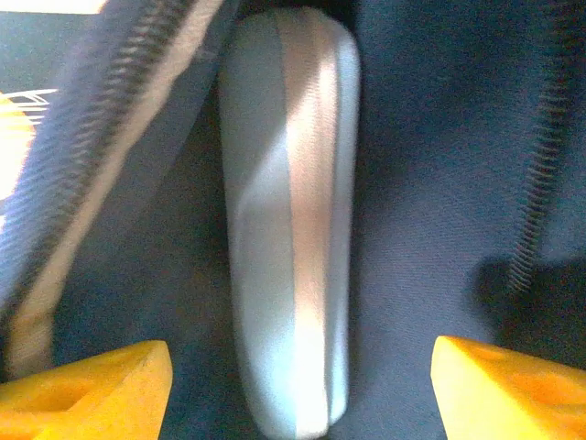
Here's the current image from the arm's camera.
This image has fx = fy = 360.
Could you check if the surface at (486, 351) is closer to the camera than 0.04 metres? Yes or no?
No
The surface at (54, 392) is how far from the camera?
About 0.070 metres
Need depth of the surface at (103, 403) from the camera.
About 0.063 metres
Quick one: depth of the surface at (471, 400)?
About 0.074 metres
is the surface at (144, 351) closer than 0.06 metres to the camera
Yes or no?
No
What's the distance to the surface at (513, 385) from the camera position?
About 0.065 metres
